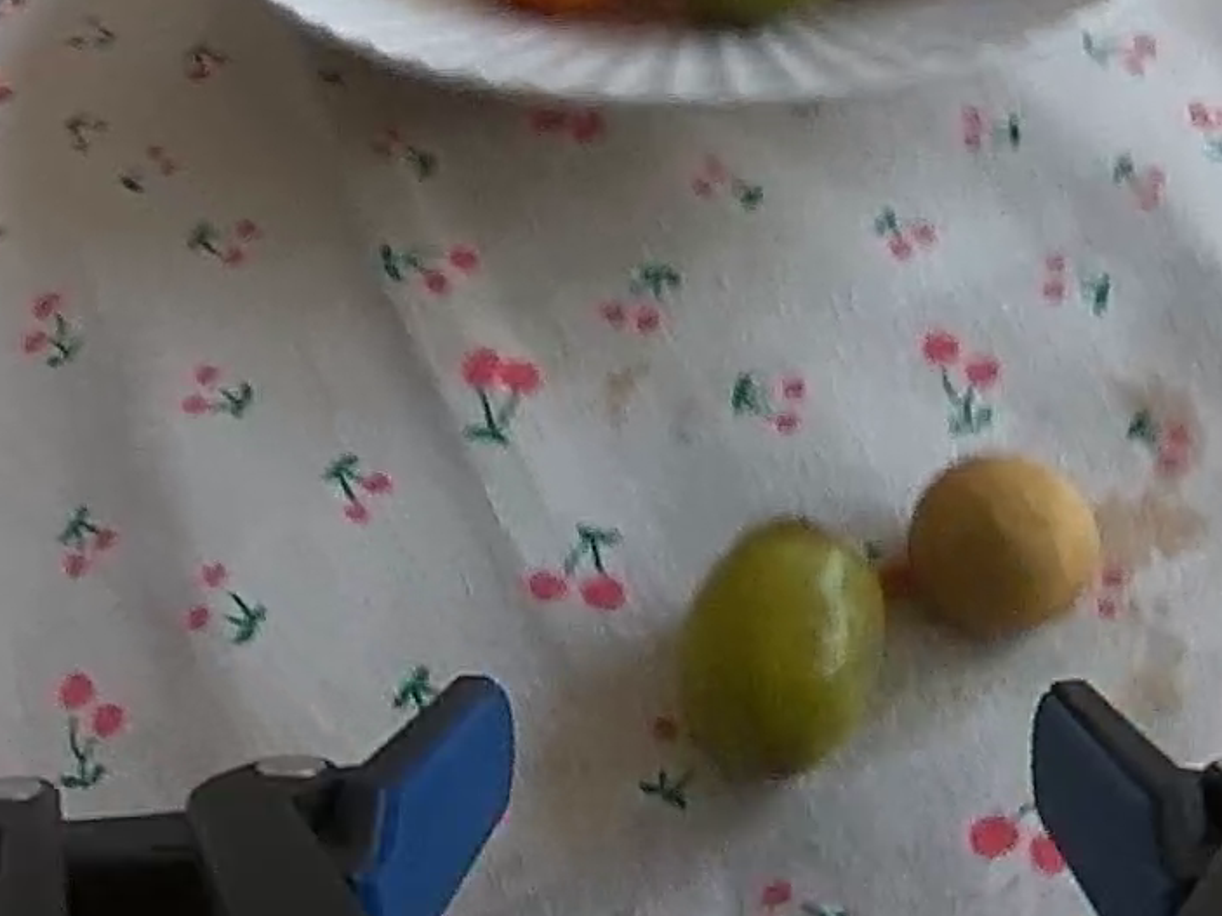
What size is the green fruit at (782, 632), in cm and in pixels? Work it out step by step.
Actual span ≈ 3.5 cm
Opposite edges: (782, 520), (782, 776)
Span in pixels = 776 − 520 = 256 px
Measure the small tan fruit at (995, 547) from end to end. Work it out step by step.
Actual span ≈ 2.8 cm
Opposite edges: (908, 547), (1099, 547)
Span in pixels = 1099 − 908 = 191 px
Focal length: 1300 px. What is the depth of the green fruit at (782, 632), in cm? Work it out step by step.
Depth = focal length × actual span ÷ span in pixels = 1300 × 3.5 ÷ 256 = 17.8 cm
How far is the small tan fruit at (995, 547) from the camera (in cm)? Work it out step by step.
Depth = focal length × actual span ÷ span in pixels = 1300 × 2.8 ÷ 191 = 19.1 cm
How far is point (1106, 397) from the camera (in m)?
0.216
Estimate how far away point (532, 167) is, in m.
0.240
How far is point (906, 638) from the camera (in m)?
0.188
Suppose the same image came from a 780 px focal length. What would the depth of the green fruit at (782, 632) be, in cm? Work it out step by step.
Depth = focal length × actual span ÷ span in pixels = 780 × 3.5 ÷ 256 = 10.7 cm
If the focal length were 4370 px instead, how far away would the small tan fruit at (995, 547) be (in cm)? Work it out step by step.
Depth = focal length × actual span ÷ span in pixels = 4370 × 2.8 ÷ 191 = 64.1 cm
